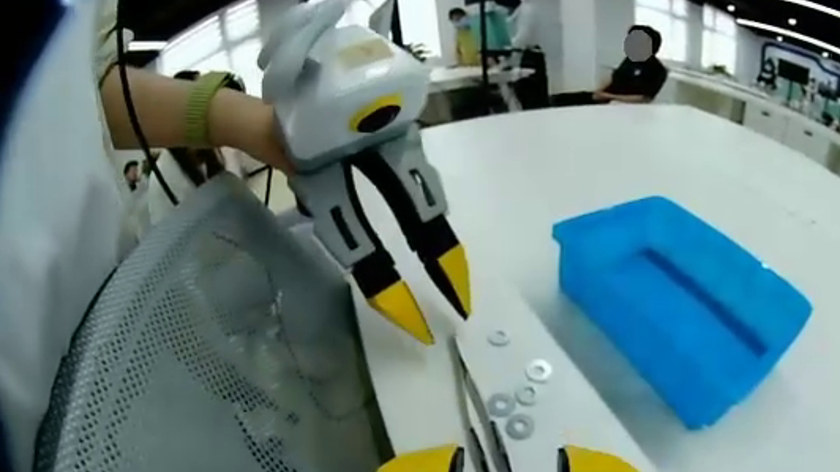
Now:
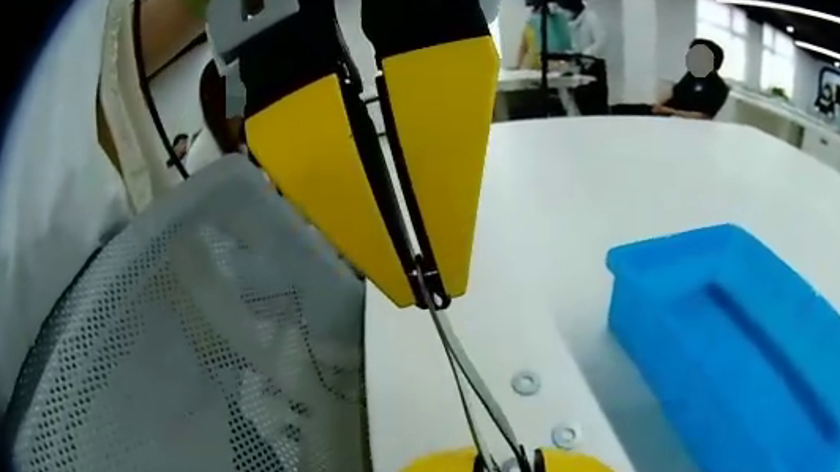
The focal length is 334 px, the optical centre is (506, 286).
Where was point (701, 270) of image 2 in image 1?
[635, 236]
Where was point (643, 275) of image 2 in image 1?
[585, 243]
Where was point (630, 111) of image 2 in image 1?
[570, 101]
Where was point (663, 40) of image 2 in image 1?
[602, 27]
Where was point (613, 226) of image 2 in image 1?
[555, 205]
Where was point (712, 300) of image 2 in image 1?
[648, 260]
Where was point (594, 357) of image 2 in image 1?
[552, 313]
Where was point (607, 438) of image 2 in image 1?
[571, 373]
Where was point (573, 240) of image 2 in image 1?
[524, 223]
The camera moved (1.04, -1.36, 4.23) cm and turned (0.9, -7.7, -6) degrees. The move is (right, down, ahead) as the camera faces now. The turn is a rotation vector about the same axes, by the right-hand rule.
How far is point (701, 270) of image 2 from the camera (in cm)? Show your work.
Match in image 1: (635, 236)
Lens distortion: too large to triangulate
Depth by eye ~ 21.1 cm
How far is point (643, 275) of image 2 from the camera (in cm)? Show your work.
Match in image 1: (585, 243)
Lens distortion: small
With the camera's turn undone = (585, 243) rotated by (-0.9, 7.7, 6) degrees = (638, 258)
Parallax in y = 258 - 275 = -17 px
Pixels from centre = 258 - 286 = -28 px
Depth = (focal length * move down - pixels from centre * move ahead) / parallax = (334 * (-1.36) - (-28) * 4.23) / (-17) = (-454.24 - (-118.44)) / (-17) = -335.8 / (-17) = 19.8 cm
